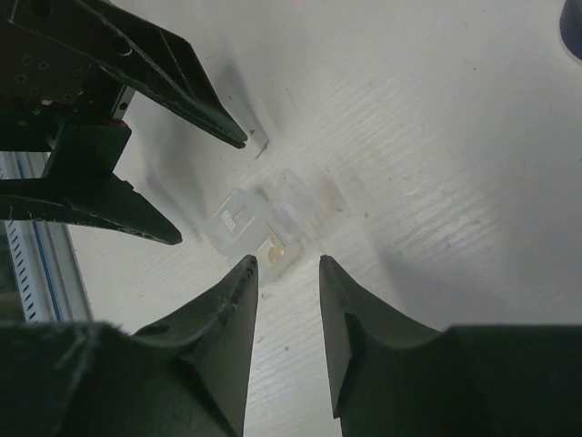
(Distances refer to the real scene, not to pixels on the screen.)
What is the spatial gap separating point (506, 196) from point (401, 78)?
3.32 inches

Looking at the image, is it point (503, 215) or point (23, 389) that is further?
point (503, 215)

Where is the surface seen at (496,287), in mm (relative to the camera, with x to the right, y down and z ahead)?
(99, 32, 169)

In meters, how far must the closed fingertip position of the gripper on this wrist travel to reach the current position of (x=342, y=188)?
0.079

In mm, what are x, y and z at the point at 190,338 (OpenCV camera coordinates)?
(-19, 21, 64)

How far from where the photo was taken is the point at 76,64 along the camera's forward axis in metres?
0.187

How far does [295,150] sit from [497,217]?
0.400ft

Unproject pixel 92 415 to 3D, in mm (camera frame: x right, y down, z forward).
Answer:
(-18, 18, 32)

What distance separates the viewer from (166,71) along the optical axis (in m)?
0.200

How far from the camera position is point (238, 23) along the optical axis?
0.845 ft

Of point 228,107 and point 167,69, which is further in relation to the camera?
point 228,107

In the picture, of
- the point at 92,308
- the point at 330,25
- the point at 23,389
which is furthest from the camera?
the point at 92,308

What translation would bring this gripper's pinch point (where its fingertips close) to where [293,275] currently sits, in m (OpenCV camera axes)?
(0.002, 0.017, 0.076)

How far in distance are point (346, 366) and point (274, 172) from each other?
0.174m

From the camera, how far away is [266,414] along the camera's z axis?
0.231 metres

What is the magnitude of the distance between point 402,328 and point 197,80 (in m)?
0.198

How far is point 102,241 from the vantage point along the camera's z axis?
1.077 feet

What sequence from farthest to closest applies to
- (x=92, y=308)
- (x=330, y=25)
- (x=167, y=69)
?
1. (x=92, y=308)
2. (x=330, y=25)
3. (x=167, y=69)

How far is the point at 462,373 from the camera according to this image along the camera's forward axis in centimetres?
3.3

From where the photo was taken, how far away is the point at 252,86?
249 mm

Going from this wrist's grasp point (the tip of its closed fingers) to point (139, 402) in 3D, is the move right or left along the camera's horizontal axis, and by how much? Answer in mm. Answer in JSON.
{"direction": "left", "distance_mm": 16}

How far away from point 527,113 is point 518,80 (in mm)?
17

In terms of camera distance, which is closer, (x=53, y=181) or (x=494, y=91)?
(x=494, y=91)

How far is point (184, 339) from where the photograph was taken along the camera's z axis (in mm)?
64

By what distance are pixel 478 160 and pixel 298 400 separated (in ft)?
0.567

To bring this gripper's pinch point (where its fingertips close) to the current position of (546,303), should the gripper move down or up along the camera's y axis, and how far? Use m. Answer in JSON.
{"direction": "down", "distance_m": 0.020}

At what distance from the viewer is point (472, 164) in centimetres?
17.7
